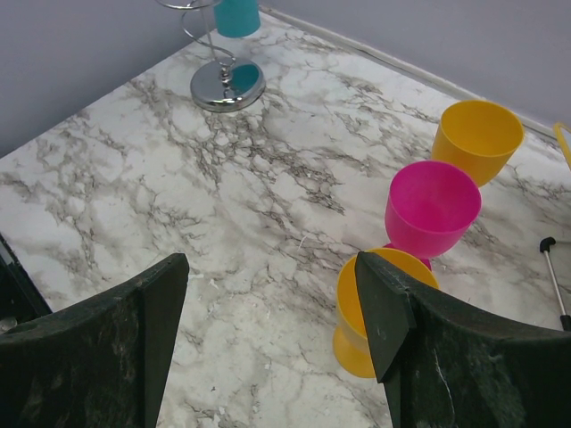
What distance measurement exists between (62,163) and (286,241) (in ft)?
1.43

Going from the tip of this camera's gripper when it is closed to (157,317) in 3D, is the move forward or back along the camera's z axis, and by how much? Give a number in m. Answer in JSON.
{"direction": "back", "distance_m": 0.037}

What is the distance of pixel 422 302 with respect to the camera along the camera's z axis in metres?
0.09

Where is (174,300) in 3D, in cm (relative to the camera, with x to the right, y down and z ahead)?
(-4.2, 3.2, 13.0)

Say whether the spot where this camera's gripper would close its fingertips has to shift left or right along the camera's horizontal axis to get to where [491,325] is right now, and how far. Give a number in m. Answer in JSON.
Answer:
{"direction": "right", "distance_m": 0.049}

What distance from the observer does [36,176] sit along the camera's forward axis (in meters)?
0.61

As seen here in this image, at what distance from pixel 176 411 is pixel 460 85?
69.9cm

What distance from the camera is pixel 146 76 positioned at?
738mm

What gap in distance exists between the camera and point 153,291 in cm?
11.0

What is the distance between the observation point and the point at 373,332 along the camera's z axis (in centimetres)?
12.3

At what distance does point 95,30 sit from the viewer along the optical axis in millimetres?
675

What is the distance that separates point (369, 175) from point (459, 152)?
0.653 ft

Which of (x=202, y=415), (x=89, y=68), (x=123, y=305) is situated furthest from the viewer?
(x=89, y=68)

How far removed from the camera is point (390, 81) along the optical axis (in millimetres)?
669

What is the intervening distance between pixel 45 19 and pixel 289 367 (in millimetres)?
702

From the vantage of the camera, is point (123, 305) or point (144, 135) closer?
point (123, 305)

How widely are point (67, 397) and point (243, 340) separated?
0.38 metres

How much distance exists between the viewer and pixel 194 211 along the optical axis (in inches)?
21.26

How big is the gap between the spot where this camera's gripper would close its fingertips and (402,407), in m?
0.07

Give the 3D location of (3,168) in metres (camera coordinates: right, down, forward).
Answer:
(-0.511, -0.084, 0.624)

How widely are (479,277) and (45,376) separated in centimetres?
48.9

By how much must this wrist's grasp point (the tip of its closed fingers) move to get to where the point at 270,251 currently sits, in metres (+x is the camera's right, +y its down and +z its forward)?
(-0.016, 0.032, 0.344)

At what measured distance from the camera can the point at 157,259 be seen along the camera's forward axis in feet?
1.65

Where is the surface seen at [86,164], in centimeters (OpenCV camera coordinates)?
(-35.2, -9.0, 61.3)

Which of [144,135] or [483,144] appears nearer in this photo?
[483,144]

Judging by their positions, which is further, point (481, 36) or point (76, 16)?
point (76, 16)

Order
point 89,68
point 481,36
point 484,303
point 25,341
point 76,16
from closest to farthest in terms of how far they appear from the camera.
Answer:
point 25,341, point 484,303, point 481,36, point 76,16, point 89,68
